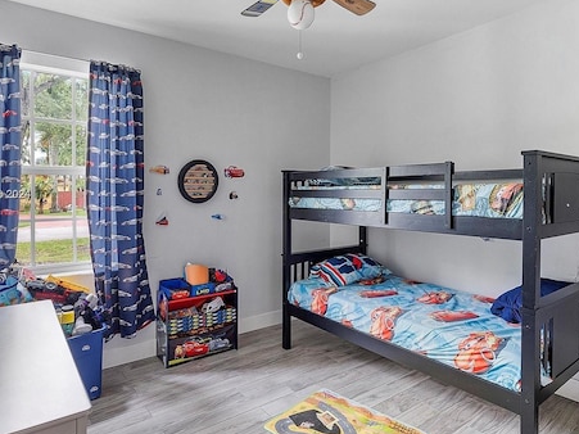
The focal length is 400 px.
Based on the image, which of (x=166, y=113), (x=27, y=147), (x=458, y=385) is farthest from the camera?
(x=166, y=113)

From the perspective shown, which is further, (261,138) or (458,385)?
(261,138)

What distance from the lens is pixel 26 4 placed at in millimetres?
2529

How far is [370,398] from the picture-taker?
8.58ft

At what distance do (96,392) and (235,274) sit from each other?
1462 millimetres

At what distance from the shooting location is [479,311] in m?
2.71

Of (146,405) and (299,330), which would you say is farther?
(299,330)

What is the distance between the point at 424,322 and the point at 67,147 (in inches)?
108

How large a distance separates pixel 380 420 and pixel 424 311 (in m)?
0.74

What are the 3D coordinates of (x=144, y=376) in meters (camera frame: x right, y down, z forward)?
(-1.04, 1.13, 2.88)

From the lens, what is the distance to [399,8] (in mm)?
2652

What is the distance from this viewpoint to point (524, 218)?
1.91 m

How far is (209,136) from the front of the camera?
3.42m

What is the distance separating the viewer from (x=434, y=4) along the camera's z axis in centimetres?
261

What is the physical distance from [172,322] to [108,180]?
1159mm

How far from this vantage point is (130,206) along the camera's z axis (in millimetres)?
2913

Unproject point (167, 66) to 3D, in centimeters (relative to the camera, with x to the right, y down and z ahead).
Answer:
(-100, -124, 316)

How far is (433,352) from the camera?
236 cm

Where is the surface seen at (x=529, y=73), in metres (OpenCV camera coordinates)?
(1.65, -0.99, 2.75)

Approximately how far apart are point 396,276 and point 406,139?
1241 mm

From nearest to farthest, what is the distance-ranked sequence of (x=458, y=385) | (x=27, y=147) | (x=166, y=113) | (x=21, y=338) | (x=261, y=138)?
(x=21, y=338)
(x=458, y=385)
(x=27, y=147)
(x=166, y=113)
(x=261, y=138)

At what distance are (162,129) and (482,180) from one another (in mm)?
2346

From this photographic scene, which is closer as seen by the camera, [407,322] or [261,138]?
[407,322]
